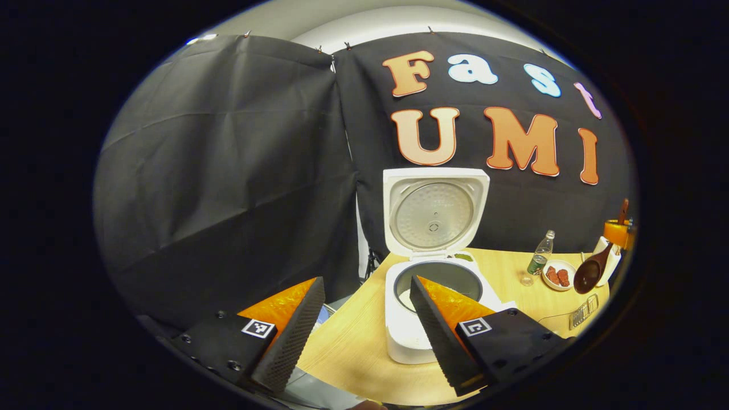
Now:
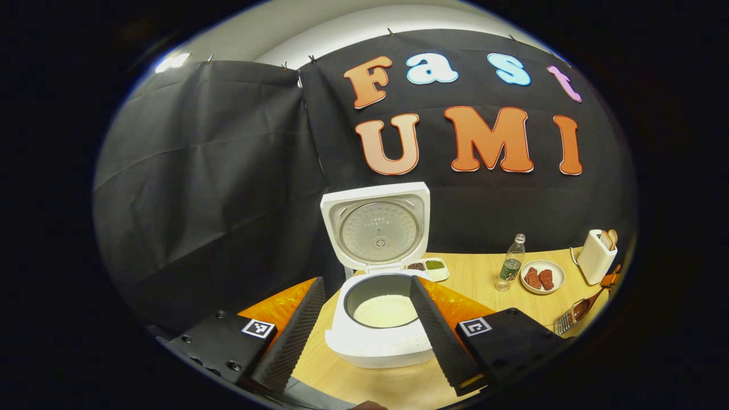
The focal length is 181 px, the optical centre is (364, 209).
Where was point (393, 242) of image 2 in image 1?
[445, 228]
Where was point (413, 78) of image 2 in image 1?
[455, 75]
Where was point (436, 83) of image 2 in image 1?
[477, 83]
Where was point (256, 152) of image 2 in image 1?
[288, 127]
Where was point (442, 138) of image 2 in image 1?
[479, 135]
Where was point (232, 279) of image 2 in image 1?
[247, 263]
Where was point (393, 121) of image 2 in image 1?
[432, 112]
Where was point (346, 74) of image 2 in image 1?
[385, 63]
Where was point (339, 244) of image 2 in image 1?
[391, 226]
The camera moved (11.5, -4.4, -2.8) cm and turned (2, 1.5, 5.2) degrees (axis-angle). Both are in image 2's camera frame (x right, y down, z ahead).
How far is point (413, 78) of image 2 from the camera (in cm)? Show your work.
Same point in image 1: (455, 75)
Lens distortion: too large to triangulate
Depth by eye ≈ 57.6 cm
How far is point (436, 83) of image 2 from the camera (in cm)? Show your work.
Same point in image 1: (477, 83)
Lens distortion: too large to triangulate
Depth by eye ≈ 53.5 cm
